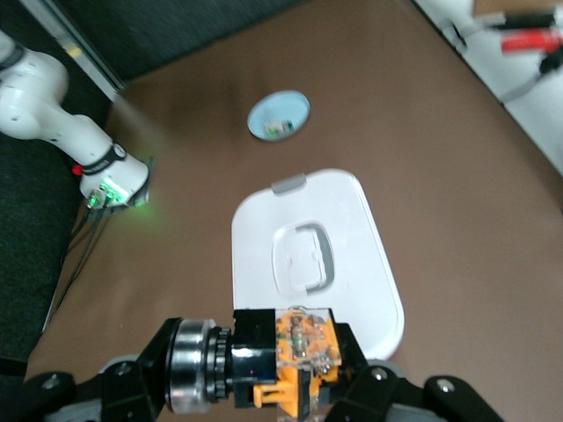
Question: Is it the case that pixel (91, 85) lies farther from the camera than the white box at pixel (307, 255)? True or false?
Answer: true

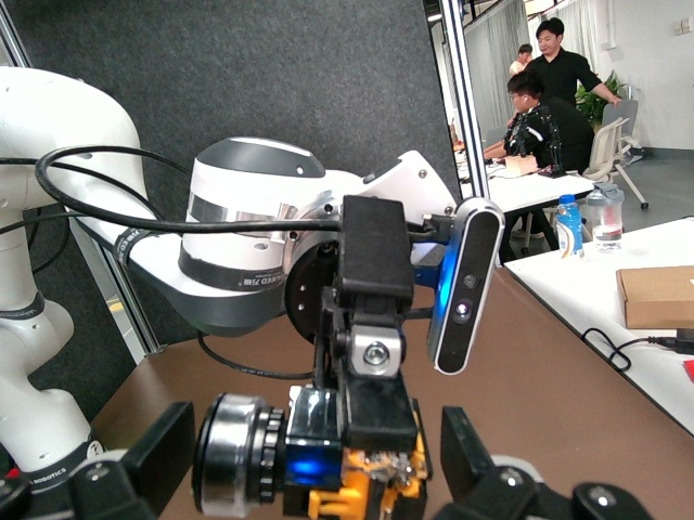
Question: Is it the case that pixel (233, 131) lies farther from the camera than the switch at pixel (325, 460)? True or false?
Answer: true

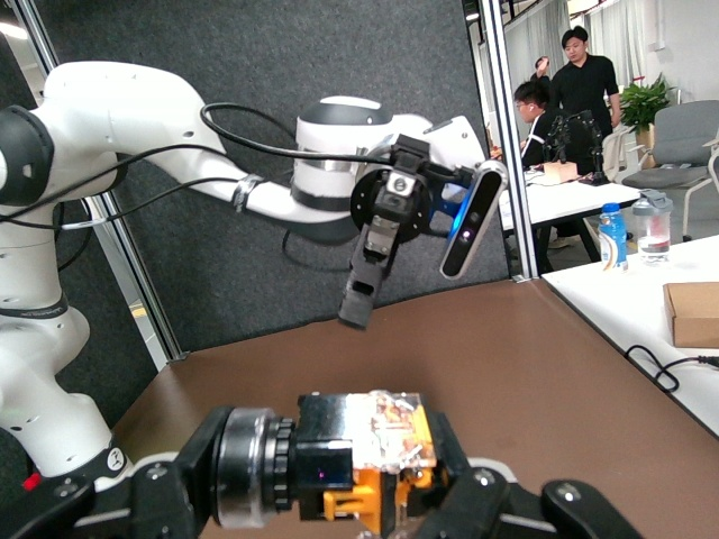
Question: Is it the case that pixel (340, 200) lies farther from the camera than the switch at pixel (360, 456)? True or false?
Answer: true

